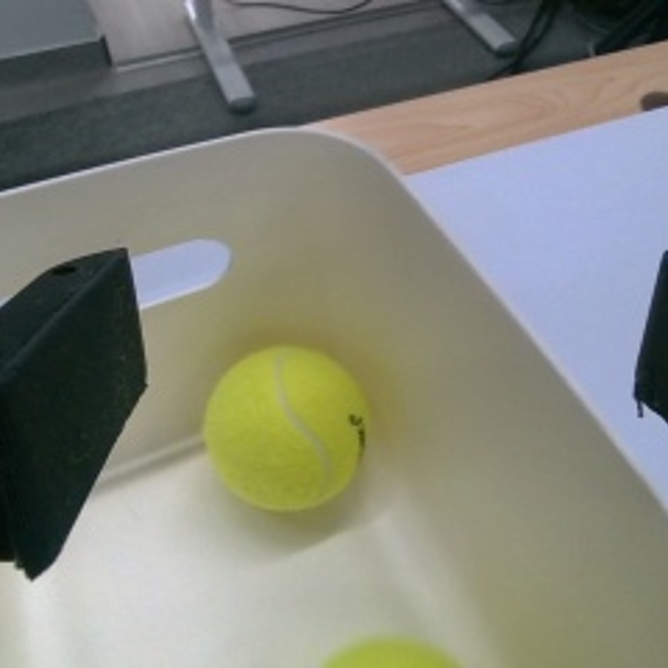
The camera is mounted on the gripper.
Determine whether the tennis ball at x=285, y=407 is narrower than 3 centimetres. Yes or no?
No.
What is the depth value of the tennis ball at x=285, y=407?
The tennis ball at x=285, y=407 sits about 22.5 centimetres away.
